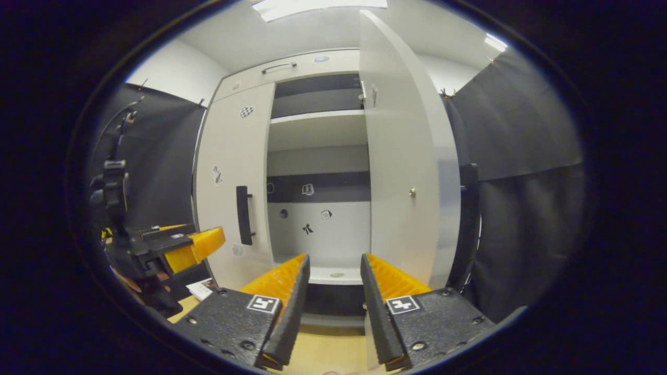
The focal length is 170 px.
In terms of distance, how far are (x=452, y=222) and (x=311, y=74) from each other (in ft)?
1.429

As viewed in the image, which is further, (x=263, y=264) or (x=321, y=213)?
(x=321, y=213)

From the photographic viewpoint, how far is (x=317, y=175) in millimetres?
572

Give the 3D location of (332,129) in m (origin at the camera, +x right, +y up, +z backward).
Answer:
(-0.006, 0.180, -0.401)

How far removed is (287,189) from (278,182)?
0.050 metres

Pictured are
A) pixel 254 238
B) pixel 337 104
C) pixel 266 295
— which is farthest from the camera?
pixel 337 104

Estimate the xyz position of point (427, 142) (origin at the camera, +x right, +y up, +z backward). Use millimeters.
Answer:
(48, 29, -73)

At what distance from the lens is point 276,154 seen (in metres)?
0.583

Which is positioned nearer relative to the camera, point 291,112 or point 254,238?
point 254,238

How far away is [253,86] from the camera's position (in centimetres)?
32.4

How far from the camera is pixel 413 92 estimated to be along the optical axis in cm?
7.4

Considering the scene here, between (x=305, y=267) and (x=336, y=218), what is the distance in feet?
1.447

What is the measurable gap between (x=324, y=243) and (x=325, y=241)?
1.1cm

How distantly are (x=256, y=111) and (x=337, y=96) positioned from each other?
242 mm

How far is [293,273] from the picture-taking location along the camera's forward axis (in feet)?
0.362

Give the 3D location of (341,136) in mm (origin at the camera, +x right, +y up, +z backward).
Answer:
(20, 180, -456)

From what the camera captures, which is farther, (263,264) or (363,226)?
(363,226)

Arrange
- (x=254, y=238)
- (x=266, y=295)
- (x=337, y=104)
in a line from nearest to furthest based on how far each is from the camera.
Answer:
(x=266, y=295), (x=254, y=238), (x=337, y=104)

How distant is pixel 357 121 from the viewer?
34.7 cm

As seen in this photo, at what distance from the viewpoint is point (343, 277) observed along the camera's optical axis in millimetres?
363

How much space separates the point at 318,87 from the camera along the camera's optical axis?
37.0 centimetres

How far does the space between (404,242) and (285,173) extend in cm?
53.4

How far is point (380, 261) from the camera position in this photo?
0.413 feet
